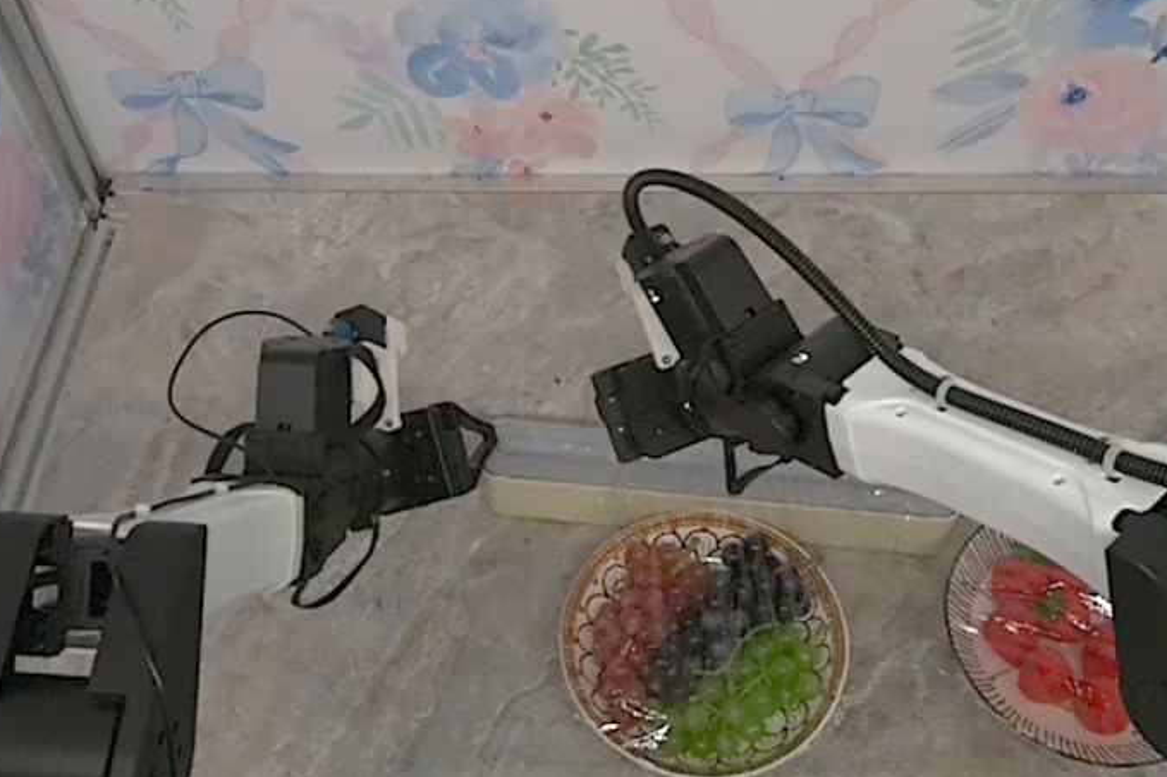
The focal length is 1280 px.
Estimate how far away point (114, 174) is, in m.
1.27
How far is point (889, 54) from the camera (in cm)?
115.8
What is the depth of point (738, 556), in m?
0.93
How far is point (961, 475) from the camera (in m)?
0.62
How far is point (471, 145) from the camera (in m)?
1.24
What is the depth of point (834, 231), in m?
1.21
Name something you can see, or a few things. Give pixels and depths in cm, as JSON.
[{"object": "round plate with grapes", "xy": [708, 611], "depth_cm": 89.6}, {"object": "mixed colour grapes", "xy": [672, 614], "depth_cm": 92.6}]
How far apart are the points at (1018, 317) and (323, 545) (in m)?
0.67
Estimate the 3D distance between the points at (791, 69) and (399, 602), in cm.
58.7
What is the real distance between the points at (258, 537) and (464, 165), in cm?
61.9
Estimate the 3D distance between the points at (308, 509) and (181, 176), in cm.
66.0
